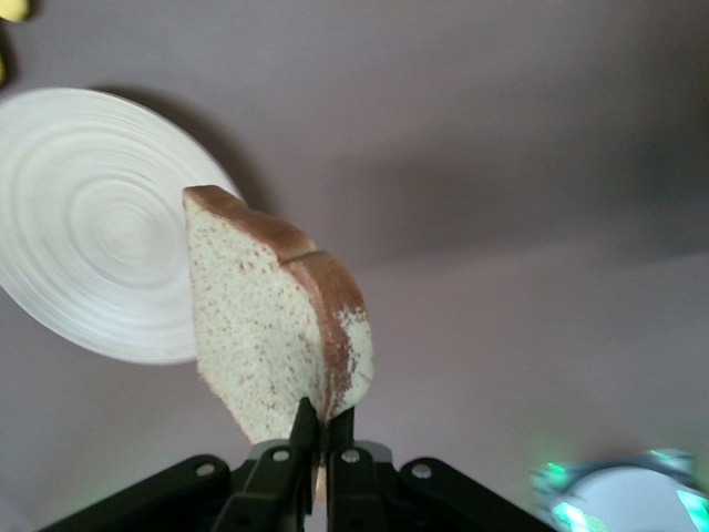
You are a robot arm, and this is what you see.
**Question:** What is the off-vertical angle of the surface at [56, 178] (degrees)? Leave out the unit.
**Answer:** 79

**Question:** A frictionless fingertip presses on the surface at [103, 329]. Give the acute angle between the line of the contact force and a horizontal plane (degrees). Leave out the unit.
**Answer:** 75

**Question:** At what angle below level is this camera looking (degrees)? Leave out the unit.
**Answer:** 63

